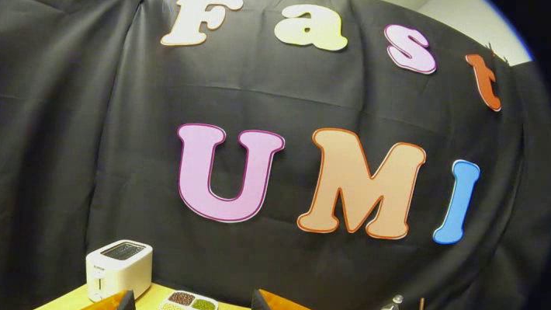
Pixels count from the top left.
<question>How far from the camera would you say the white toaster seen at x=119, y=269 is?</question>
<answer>It's roughly 0.43 m from the lens.</answer>
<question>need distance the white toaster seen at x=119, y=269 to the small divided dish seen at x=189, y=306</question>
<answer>Roughly 0.26 m.</answer>
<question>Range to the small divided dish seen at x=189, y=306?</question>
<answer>0.55 m, roughly.</answer>
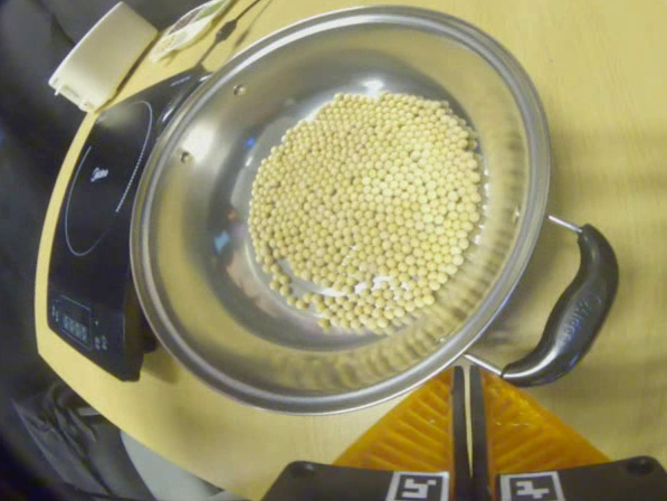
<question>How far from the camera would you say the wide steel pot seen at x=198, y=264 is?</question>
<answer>It's roughly 0.27 m from the lens.</answer>
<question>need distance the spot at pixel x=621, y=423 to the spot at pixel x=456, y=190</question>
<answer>Roughly 0.20 m.</answer>
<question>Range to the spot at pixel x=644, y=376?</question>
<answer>0.14 m, roughly.</answer>
